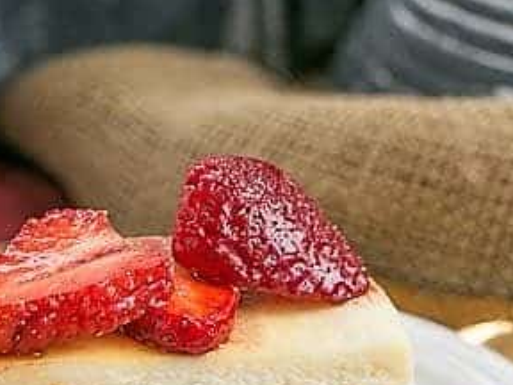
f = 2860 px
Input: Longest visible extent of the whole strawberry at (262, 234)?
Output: 0.035 meters
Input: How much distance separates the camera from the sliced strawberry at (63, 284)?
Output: 0.461 meters
